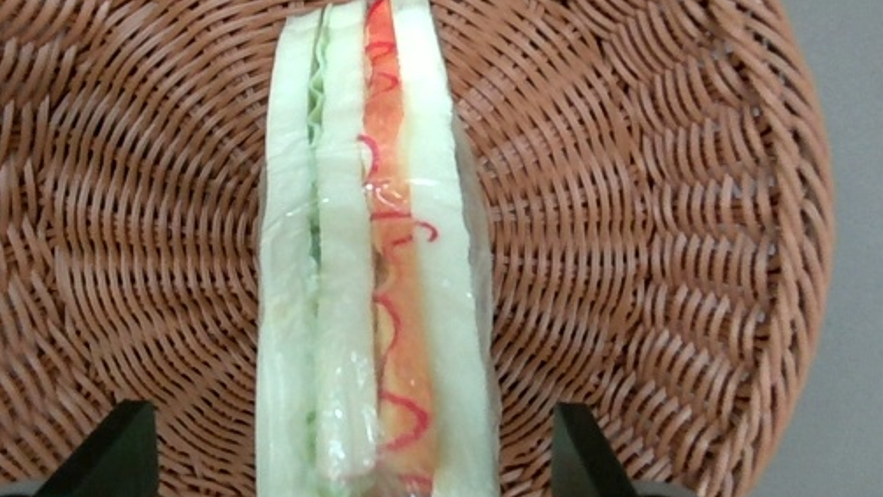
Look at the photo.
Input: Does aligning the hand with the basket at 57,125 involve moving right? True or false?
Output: false
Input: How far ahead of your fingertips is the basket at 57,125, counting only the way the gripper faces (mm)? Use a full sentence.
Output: The forward distance from the fingertips along the tool axis to the basket at 57,125 is 87 mm.
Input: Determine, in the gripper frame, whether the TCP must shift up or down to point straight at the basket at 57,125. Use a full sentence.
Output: In the tool frame, pointing straight at the basket at 57,125 requires the gripper to move up.
